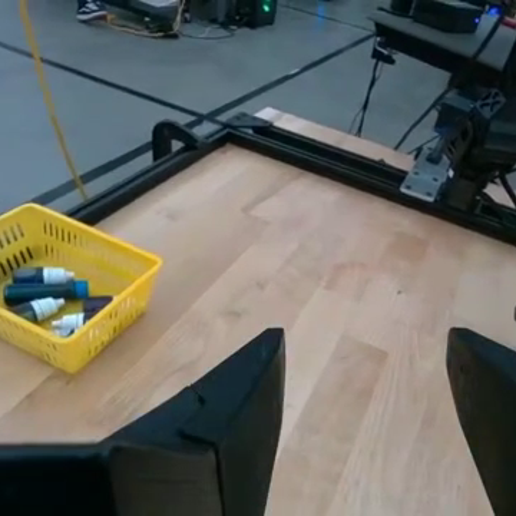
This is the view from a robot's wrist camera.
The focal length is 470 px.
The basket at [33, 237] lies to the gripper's left.
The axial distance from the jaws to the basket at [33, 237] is 31.9 centimetres.
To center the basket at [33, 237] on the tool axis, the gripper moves 28.3 centimetres left and 7.0 centimetres down.
